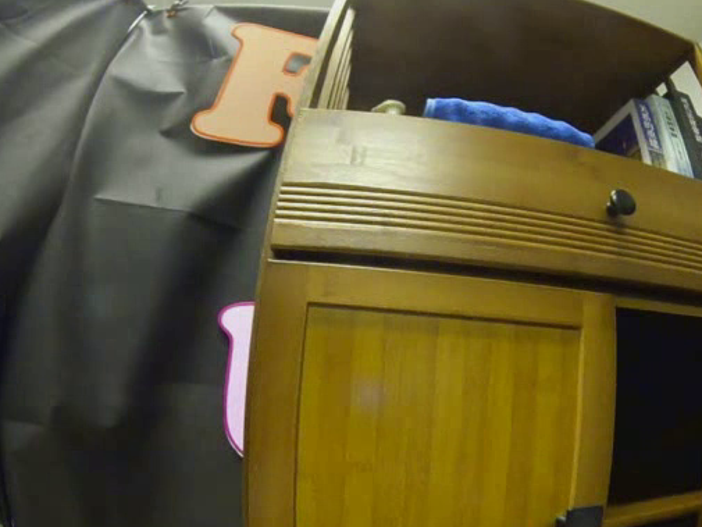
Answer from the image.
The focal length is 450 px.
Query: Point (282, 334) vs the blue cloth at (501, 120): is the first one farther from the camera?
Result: nope
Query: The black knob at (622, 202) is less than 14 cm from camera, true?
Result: nope
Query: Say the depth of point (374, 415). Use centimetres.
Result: The photo places point (374, 415) at a depth of 26.8 cm.
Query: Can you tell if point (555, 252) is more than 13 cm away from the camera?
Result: yep
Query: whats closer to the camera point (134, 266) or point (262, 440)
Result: Comparing point (134, 266) and point (262, 440), the smaller distance from the camera belongs to point (262, 440).
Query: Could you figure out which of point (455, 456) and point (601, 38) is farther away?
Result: Of point (455, 456) and point (601, 38), the more remote from the camera is point (601, 38).
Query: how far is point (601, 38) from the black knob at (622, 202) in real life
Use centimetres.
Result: Between the black knob at (622, 202) and point (601, 38), the distance is 45.9 cm.
